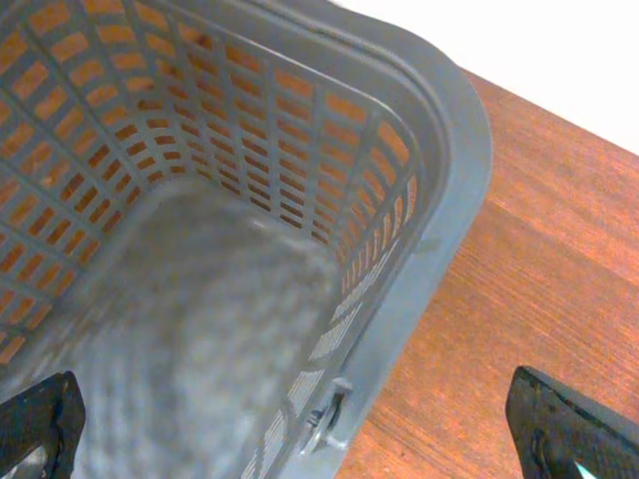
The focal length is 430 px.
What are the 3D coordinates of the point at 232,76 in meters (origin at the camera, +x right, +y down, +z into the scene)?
(-0.064, -0.119, 0.312)

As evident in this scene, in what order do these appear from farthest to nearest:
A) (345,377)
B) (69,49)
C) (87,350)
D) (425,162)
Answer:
(87,350), (69,49), (425,162), (345,377)

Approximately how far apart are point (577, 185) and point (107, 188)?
503 millimetres

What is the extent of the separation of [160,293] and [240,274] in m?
0.081

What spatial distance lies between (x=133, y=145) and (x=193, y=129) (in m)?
0.069

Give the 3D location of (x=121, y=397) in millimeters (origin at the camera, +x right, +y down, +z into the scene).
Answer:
(-182, 145, 387)

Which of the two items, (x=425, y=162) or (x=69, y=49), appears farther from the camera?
(x=69, y=49)

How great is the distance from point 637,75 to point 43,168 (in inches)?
22.20

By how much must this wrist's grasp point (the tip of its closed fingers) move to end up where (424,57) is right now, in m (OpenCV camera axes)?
(0.056, -0.122, 0.117)

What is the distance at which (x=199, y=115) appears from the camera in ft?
1.169

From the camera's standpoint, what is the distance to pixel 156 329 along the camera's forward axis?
40.9 centimetres

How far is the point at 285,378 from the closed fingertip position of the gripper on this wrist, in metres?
0.317

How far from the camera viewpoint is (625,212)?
0.489 meters

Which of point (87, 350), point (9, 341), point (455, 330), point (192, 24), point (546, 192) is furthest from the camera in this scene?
point (546, 192)

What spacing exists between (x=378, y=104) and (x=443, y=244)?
9.8 cm

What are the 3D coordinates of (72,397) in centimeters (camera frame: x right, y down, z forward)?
(-5.4, 3.5, 9.2)

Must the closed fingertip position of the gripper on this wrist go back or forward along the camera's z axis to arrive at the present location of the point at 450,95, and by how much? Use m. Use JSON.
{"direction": "forward", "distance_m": 0.107}

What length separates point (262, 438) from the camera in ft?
1.224

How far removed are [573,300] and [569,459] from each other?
43.8 centimetres

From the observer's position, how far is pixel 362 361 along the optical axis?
0.155m

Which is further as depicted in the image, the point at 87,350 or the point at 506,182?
the point at 506,182

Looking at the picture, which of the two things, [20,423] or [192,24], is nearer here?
[20,423]

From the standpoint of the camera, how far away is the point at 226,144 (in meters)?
0.371

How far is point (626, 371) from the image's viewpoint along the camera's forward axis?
0.429m

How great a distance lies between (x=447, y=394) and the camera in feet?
1.374

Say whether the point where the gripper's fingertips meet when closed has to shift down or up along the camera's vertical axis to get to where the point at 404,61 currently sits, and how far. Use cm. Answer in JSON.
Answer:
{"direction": "up", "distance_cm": 12.0}

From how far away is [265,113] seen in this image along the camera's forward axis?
0.307 meters
